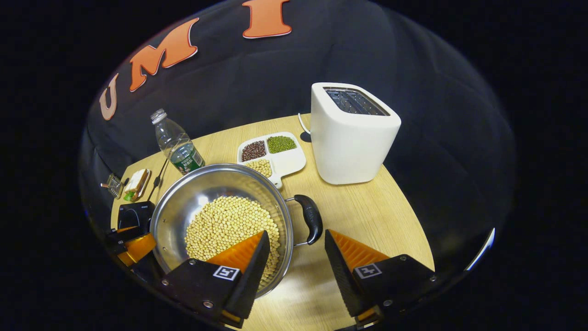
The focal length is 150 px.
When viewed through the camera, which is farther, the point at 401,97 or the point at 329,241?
the point at 401,97

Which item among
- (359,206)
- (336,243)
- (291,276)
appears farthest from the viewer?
(359,206)

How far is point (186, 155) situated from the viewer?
0.191 meters

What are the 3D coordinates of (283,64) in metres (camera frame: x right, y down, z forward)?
(-0.034, -0.367, 0.344)

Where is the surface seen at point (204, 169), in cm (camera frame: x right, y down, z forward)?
(-14.5, 0.2, 20.5)

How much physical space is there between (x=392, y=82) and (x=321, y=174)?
0.551 m

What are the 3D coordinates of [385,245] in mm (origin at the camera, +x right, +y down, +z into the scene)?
(134, 128, 159)

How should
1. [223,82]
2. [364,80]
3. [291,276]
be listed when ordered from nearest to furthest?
[291,276], [223,82], [364,80]

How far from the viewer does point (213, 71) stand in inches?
11.85

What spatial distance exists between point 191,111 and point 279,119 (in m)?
0.317

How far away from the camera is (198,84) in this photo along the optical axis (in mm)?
317

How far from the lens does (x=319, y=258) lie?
0.532 ft

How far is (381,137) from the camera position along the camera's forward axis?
15.8 cm

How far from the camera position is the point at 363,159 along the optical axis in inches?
7.43

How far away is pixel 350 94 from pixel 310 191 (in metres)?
0.221

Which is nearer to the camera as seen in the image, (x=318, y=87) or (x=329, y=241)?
(x=329, y=241)

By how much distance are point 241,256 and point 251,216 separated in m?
0.114

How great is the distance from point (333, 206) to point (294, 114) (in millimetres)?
407

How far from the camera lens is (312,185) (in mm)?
250

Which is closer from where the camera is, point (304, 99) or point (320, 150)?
point (320, 150)

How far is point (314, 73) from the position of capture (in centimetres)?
38.4

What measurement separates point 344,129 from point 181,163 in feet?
0.818

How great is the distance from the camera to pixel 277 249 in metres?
0.162
